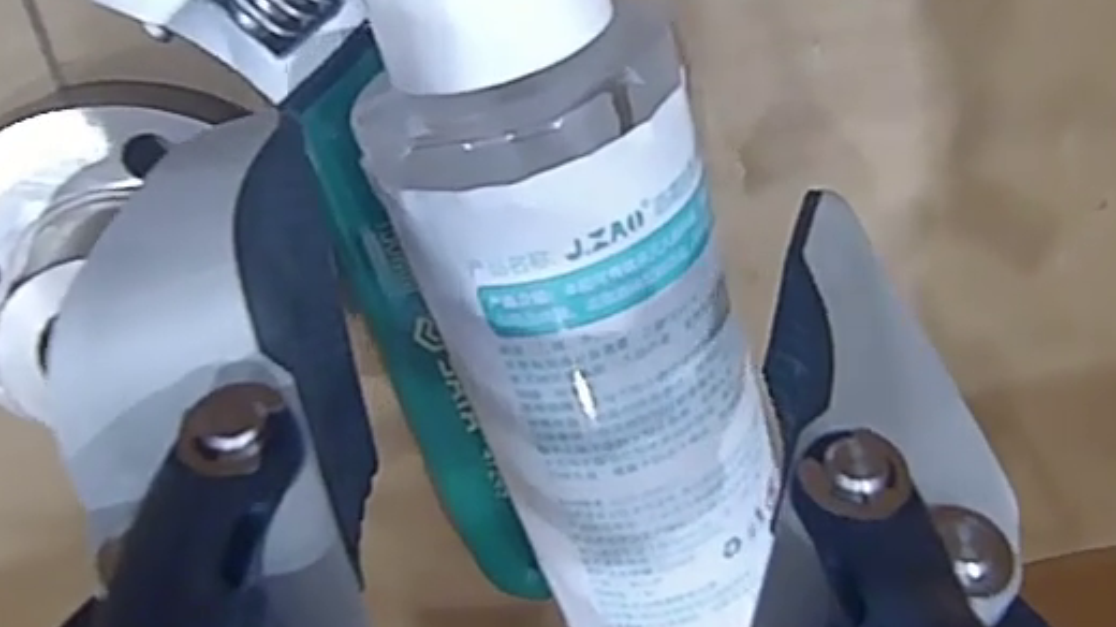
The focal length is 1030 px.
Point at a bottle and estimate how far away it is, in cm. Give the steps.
Location: (524, 136)
Endpoints: (369, 167), (685, 88)
Span in pixels = √((685 − 369)² + (167 − 88)²) = 326 px
Physical span ≈ 3.4 cm
Distance = focal length × physical span / span in pixels = 1030 × 3.4 / 326 = 10.7 cm
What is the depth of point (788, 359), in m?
0.118
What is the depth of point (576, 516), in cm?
12.4
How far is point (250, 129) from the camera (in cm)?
12.3
